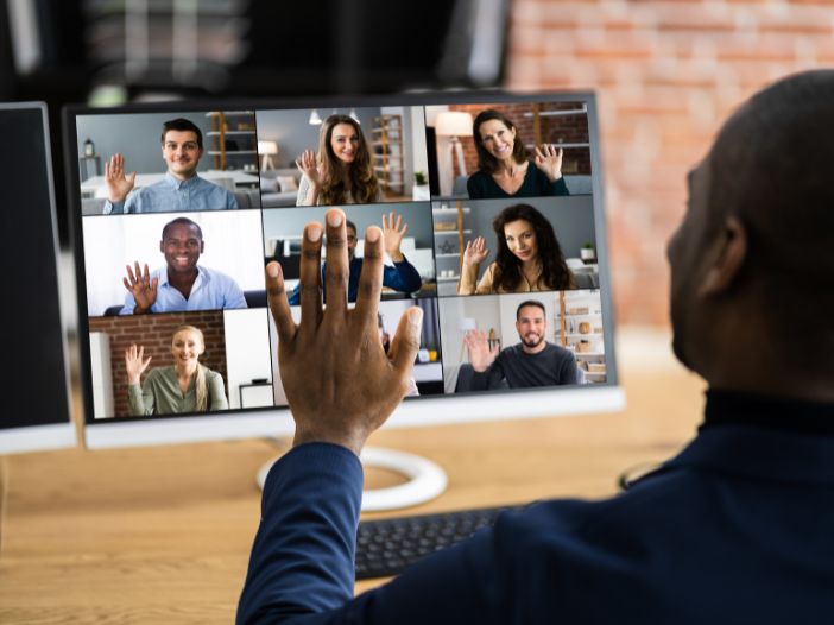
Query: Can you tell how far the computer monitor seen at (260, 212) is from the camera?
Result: 1.25 meters
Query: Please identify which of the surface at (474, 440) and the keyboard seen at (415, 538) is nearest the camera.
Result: The keyboard seen at (415, 538)
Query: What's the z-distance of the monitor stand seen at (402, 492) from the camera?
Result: 1.40 meters
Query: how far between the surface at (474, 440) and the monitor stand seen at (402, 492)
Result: 0.23 meters
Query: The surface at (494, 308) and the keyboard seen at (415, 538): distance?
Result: 0.23 meters
